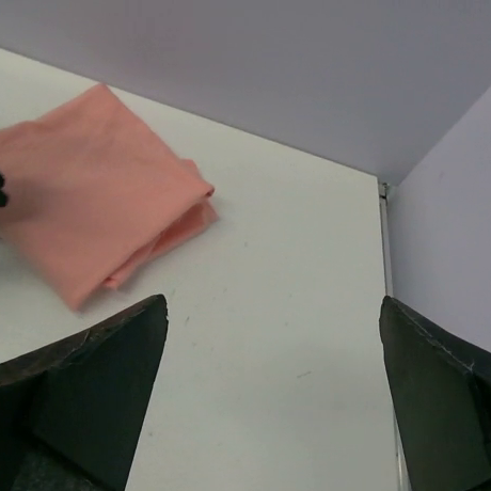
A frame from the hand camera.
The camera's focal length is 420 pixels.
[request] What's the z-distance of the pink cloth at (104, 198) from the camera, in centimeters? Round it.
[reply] 48 centimeters.
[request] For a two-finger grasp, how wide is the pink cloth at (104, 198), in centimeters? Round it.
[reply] 21 centimeters.
